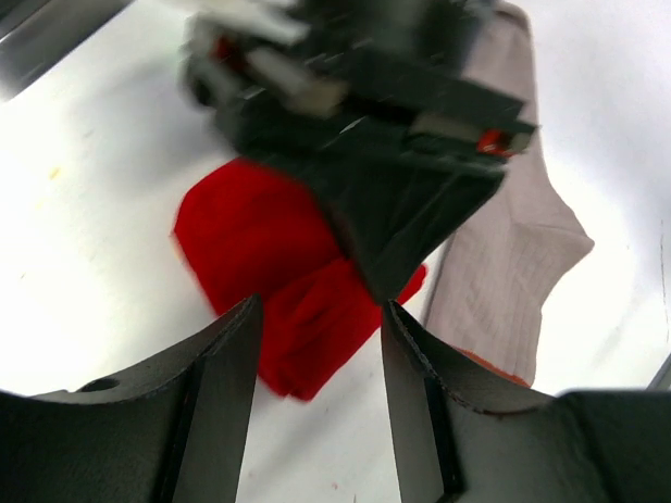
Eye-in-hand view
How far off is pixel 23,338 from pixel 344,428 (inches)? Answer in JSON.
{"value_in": 5.7}
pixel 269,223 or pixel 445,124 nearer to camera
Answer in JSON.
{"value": "pixel 445,124"}
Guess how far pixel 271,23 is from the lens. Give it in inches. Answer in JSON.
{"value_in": 3.7}
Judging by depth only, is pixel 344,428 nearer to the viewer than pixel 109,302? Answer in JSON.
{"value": false}
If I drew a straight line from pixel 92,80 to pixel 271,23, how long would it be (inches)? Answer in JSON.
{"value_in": 5.1}
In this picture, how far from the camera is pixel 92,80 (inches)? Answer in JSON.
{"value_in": 7.3}
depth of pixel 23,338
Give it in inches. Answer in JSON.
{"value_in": 6.4}
